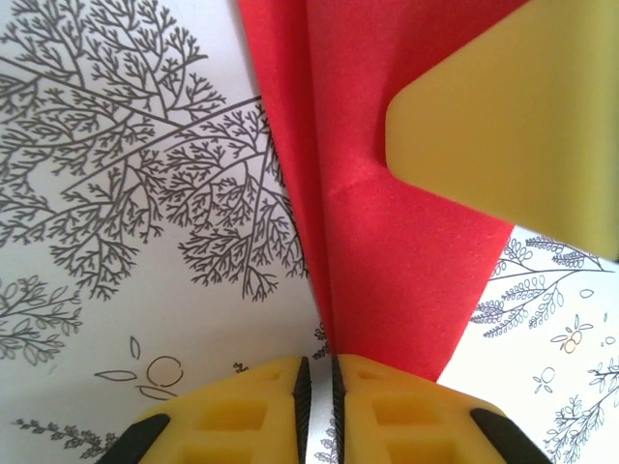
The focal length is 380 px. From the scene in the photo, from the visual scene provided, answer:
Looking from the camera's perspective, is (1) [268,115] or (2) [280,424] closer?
(2) [280,424]

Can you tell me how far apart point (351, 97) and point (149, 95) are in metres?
0.04

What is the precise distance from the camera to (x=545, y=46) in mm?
46

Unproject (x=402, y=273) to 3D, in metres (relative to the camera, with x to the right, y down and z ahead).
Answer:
(0.021, 0.010, 0.089)

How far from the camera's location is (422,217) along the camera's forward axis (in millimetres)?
87

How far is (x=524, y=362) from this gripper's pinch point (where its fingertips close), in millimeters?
72

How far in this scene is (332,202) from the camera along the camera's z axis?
0.08m

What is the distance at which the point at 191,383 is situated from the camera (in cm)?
8.5

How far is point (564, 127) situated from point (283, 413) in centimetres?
6.0

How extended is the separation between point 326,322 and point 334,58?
0.198ft

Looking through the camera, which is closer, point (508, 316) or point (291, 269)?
point (291, 269)

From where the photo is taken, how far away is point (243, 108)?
0.271 ft

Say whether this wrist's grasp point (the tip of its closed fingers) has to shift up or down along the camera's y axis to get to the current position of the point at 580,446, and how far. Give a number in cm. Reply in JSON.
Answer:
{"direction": "down", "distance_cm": 4.3}

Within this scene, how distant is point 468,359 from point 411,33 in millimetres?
90

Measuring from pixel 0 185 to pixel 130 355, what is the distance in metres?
0.04

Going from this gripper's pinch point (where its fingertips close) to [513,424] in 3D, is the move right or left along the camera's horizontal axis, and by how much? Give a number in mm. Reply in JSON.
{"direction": "right", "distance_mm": 30}

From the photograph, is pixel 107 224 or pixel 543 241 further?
pixel 543 241

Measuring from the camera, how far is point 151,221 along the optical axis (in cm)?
7.9

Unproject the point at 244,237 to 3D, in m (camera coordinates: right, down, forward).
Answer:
(-0.016, 0.001, 0.086)

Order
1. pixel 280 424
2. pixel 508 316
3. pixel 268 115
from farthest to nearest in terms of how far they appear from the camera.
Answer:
pixel 508 316, pixel 268 115, pixel 280 424

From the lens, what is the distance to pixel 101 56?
0.07 metres

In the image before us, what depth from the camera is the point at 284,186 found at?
0.288 ft

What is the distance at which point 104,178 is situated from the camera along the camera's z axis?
75 mm

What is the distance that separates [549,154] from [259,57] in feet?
0.19

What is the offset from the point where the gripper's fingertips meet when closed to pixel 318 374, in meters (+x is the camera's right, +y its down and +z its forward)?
(0.000, 0.002, 0.002)

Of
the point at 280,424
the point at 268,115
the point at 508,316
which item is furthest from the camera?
the point at 508,316

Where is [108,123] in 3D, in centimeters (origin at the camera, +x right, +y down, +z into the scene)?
(-4.1, -2.2, 7.4)
